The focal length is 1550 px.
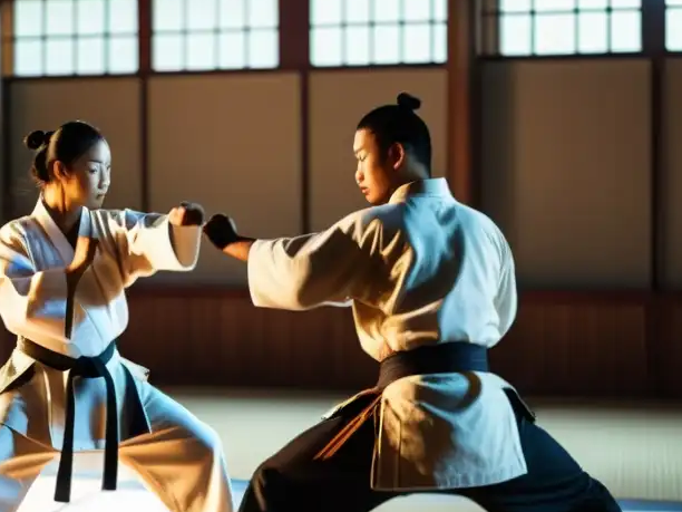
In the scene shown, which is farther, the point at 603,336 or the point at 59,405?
the point at 603,336

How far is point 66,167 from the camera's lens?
3685 millimetres

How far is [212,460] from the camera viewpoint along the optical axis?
380 centimetres

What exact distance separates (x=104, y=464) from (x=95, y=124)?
451cm

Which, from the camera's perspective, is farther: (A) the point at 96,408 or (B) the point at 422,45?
(B) the point at 422,45

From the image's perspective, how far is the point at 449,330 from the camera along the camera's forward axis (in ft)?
10.5

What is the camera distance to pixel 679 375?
7409mm

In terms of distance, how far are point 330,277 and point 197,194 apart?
4.87 metres

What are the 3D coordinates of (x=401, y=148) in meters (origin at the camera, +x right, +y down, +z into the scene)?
(0.13, -0.22, 3.27)

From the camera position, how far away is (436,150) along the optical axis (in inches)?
304

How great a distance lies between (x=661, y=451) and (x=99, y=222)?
2.95 meters

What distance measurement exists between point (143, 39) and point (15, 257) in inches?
175

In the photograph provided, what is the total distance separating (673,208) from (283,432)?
2.30 metres

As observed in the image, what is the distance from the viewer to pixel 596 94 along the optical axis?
748 centimetres

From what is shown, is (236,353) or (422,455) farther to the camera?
(236,353)

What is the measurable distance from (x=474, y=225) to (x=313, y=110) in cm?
458

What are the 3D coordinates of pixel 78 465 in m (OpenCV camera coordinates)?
(-0.74, 0.59, 4.35)

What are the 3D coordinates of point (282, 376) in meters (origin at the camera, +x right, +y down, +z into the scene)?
(-0.29, 0.61, 7.82)

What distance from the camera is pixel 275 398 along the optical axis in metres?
7.42

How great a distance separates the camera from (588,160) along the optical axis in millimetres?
7510

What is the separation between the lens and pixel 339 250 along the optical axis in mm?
3175
